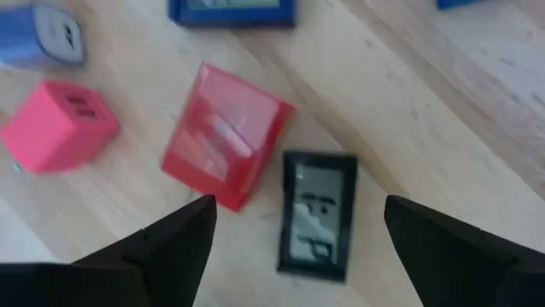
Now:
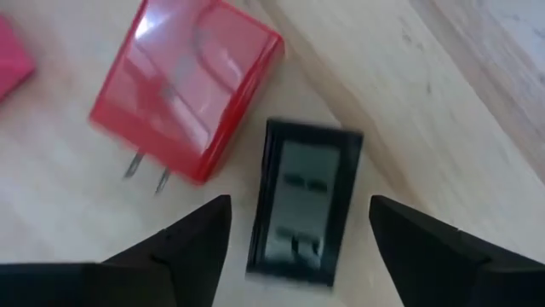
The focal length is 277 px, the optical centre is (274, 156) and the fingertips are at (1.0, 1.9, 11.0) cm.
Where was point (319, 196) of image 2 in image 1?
[329, 208]
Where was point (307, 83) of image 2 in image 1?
[314, 122]
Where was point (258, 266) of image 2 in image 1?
[286, 265]
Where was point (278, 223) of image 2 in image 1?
[298, 231]
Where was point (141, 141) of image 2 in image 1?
[198, 184]
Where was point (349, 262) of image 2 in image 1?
[359, 259]
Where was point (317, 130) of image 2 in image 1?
[323, 157]
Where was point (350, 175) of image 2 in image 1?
[351, 190]
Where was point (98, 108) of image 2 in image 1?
[168, 161]
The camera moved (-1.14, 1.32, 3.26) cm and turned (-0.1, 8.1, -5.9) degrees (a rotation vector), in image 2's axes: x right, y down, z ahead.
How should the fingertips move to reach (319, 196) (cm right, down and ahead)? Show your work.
Same point in image 1: (329, 208)
Lens distortion: small
With the camera's turn undone = (329, 208) rotated by (0.1, -8.1, 5.9) degrees = (284, 210)
Disparity in x = 284 - 319 = -35 px
Pixels from centre = 284 - 274 = 10 px
Depth = (focal length * move right - pixels from centre * move ahead) / disparity = (277 * (-1.14) - 10 * 3.26) / (-35) = (-315.78 - 32.6) / (-35) = -348.38 / (-35) = 10.0 cm
Right of the camera = (x - centre x) * depth / focal length = (319 - 274) * 10.0 / 277 = 1.6 cm
Down from the camera = (y - centre y) * depth / focal length = (196 - 156) * 10.0 / 277 = 1.4 cm
Offset = (right, down, depth) - fingertips = (1.6, 1.4, 10.0) - (1.0, 1.9, 11.0) = (0.6, -0.5, -1.0) cm
Between the fingers? yes
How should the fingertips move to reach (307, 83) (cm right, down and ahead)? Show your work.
Same point in image 1: (314, 122)
Lens distortion: small
With the camera's turn undone = (314, 122) rotated by (0.1, -8.1, 5.9) degrees = (278, 124)
Disparity in y = 124 - 83 = 41 px
Pixels from centre = 124 - 156 = -32 px
Depth = (focal length * move down - pixels from centre * move ahead) / disparity = (277 * 1.32 - (-32) * 3.26) / 41 = (365.64 - (-104.32)) / 41 = 469.96 / 41 = 11.5 cm
Right of the camera = (x - centre x) * depth / focal length = (307 - 274) * 11.5 / 277 = 1.4 cm
Down from the camera = (y - centre y) * depth / focal length = (83 - 156) * 11.5 / 277 = -3.0 cm
Offset = (right, down, depth) - fingertips = (1.4, -3.0, 11.5) - (1.0, 1.9, 11.0) = (0.4, -4.9, 0.5) cm
Between the fingers? no
